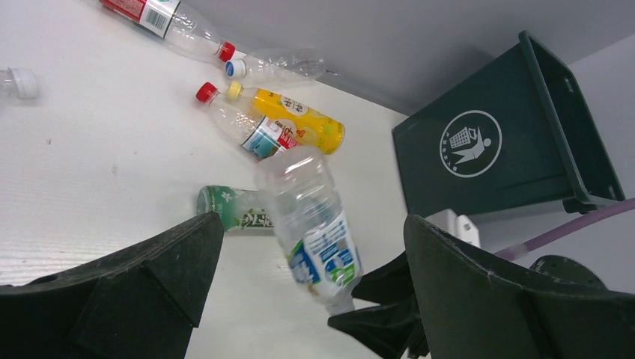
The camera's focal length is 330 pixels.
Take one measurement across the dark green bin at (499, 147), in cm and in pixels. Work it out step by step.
Physical size: about 42.1 cm
Opposite edges: (403, 186), (588, 109)
Size in pixels = sqrt((588 - 403)^2 + (186 - 109)^2) = 200 px
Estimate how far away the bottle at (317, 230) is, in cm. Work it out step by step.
Physical size: about 7.0 cm
Opposite edges: (279, 245), (347, 220)
Size in pixels = sqrt((347 - 279)^2 + (245 - 220)^2) = 72 px
Distance from the camera = focal length * physical size / size in pixels = 330 * 7.0 / 72 = 32.1 cm
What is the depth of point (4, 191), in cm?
34.9
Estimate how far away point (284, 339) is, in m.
0.489
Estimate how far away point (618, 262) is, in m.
0.684
